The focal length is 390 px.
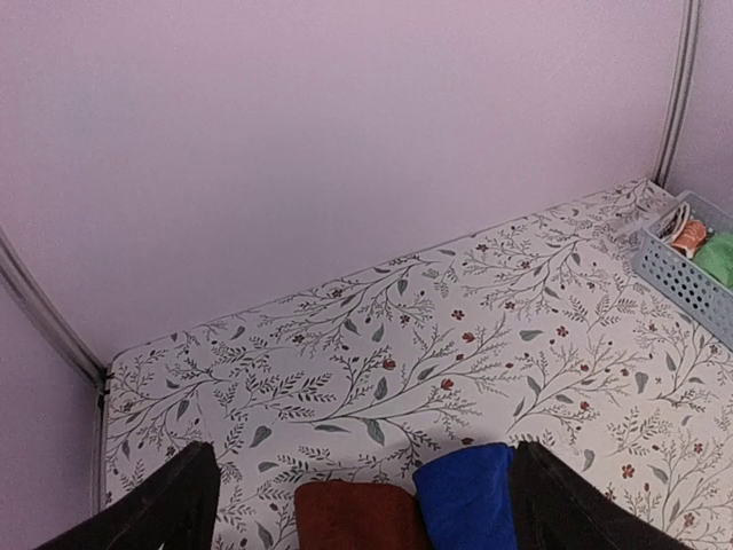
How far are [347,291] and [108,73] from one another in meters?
0.420

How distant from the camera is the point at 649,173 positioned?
717 mm

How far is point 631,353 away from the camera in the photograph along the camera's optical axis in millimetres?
411

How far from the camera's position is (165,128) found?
373 millimetres

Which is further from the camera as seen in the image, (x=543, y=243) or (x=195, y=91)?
(x=543, y=243)

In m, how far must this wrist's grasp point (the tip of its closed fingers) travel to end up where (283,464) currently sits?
0.335

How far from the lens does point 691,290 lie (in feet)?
1.359

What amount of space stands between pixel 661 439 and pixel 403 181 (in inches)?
18.27

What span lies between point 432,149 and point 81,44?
44.8cm

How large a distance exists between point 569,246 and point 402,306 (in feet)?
0.982

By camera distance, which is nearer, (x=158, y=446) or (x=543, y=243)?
(x=158, y=446)

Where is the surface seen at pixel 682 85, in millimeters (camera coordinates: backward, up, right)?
(-561, 384, 666)

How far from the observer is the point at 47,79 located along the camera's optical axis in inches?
11.18

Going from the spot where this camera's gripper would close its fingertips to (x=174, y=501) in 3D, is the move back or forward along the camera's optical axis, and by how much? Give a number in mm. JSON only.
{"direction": "back", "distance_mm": 22}

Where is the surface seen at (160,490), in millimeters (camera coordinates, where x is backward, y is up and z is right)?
(-67, -48, -43)

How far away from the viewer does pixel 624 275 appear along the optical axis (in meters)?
0.509

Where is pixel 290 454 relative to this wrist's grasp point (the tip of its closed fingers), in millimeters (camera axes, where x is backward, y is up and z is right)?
(-292, -148, -79)

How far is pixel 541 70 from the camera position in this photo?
0.479 metres

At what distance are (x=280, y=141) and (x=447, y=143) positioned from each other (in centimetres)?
22.7

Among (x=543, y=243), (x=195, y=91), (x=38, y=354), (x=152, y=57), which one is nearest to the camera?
(x=152, y=57)

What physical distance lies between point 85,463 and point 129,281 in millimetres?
266

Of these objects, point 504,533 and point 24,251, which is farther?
point 24,251

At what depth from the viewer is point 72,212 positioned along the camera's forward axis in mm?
379

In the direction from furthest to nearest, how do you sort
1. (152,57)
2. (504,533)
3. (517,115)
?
1. (517,115)
2. (152,57)
3. (504,533)

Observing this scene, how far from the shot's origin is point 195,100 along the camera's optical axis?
1.205ft

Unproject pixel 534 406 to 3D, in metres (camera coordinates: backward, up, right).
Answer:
(-0.390, -0.152, 0.191)

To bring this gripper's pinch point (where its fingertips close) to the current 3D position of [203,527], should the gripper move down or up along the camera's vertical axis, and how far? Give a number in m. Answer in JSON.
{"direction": "down", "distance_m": 0.017}
